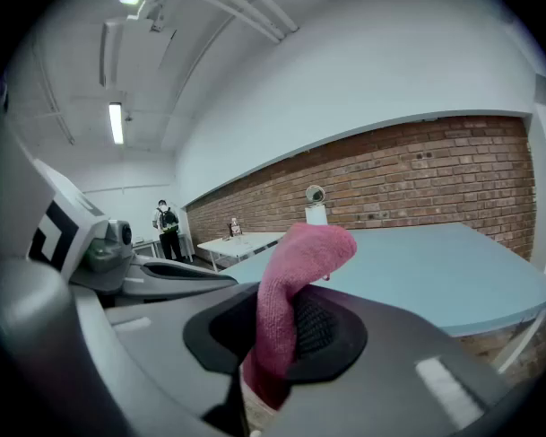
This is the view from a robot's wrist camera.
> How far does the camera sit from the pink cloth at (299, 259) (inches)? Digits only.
3.3
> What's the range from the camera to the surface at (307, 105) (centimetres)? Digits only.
80.5
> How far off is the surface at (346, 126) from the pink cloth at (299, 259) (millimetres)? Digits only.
960
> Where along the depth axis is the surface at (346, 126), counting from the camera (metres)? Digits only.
0.681
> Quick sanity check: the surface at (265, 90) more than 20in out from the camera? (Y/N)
Y
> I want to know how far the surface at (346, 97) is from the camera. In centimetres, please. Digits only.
62.5
